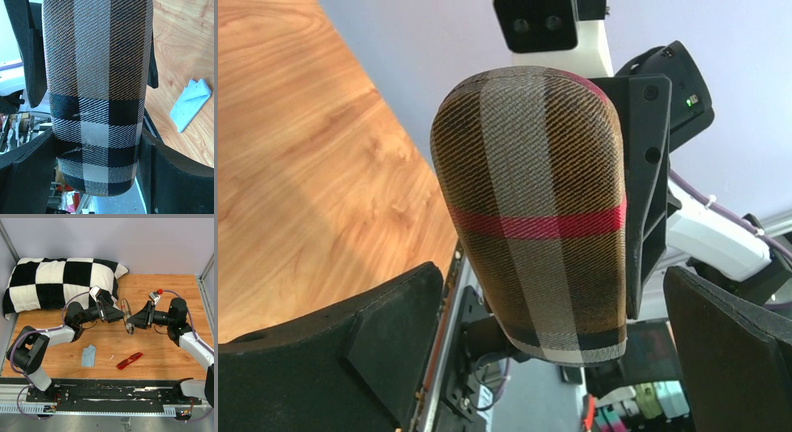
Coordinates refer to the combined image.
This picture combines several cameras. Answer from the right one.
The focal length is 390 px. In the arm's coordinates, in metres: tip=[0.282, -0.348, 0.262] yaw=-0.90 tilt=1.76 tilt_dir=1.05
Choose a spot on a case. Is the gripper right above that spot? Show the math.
Case: at (539, 216)
Going straight down, the gripper lands at: (507, 287)
Error right in the picture ≈ -0.029 m (measured in the arm's xy plane; from this camera angle, the point appears right of the landing spot)
Error up in the picture ≈ -0.018 m (measured in the arm's xy plane; from this camera angle, the point appears above the landing spot)
Picture right, in the arm's axes = (cos(yaw), sin(yaw)) = (cos(-0.90), sin(-0.90)) = (0.622, -0.783)
Picture up, in the arm's axes = (-sin(yaw), cos(yaw)) = (0.783, 0.622)
Move = error right × picture right + error up × picture up = -0.029 × (0.622, -0.783) + (-0.018) × (0.783, 0.622) = (-0.032, 0.012) m
Target = tip + move = (0.282, -0.348) + (-0.032, 0.012) = (0.250, -0.336) m
Distance to move = √((-0.032)² + 0.012²) = 0.034 m
Lined up (within 0.02 m)? 0.034 ≥ 0.02, so no
